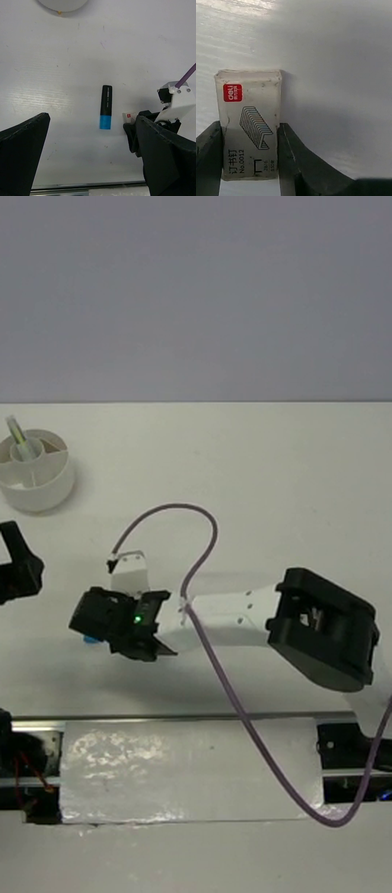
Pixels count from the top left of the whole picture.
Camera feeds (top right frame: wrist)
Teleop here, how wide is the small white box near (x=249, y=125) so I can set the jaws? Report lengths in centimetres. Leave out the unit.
2.7
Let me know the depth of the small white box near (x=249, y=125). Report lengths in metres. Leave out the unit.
0.131
